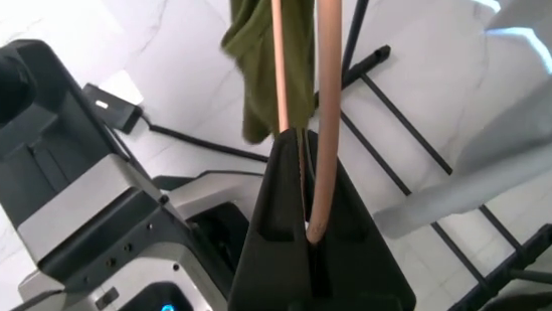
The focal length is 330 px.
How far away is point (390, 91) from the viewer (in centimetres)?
106.7

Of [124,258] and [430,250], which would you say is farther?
[430,250]

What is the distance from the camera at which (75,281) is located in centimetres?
37.5

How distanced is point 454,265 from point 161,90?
3.466ft

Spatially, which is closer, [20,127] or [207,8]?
[20,127]

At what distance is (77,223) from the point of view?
14.13 inches

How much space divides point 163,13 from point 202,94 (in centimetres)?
36.4

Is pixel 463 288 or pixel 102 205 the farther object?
pixel 463 288

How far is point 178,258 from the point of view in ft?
1.17

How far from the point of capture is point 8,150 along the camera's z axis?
0.38 meters

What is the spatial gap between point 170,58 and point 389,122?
77.1cm

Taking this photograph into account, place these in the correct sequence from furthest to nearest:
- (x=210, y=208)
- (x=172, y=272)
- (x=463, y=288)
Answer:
(x=463, y=288)
(x=210, y=208)
(x=172, y=272)

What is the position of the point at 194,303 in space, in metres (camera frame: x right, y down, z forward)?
(-0.086, 0.156, 0.342)

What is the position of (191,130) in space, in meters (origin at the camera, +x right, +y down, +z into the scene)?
(-0.274, -0.082, 1.048)

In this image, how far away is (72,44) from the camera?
1.13 meters

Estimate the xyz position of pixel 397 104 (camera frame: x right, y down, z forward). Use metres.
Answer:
(0.397, -0.168, 1.054)

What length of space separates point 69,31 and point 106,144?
103.2 centimetres

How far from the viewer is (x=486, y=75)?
1.06m

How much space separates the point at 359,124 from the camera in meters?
1.04

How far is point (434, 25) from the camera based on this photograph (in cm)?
112.3

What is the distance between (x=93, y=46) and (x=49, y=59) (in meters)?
0.84

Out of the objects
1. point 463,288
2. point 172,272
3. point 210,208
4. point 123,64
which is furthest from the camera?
point 123,64

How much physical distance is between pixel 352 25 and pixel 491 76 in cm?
60.8
